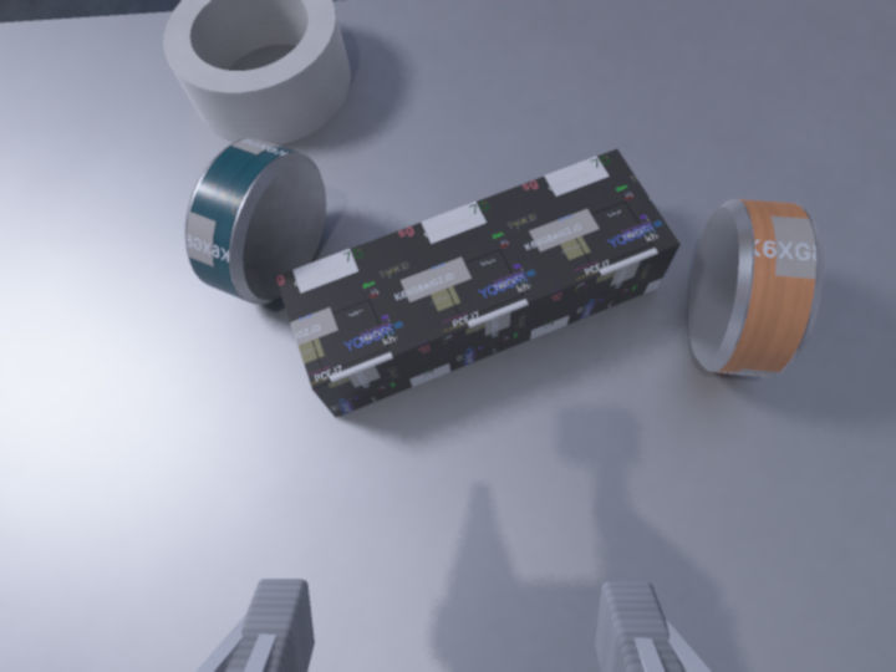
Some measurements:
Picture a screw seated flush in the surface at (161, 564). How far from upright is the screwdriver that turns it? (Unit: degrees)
0°
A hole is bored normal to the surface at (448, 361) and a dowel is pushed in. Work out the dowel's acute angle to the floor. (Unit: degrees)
0°
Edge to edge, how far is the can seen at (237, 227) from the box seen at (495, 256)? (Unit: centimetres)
1.1 cm
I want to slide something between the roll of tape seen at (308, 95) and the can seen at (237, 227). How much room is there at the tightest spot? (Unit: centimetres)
4.9 cm
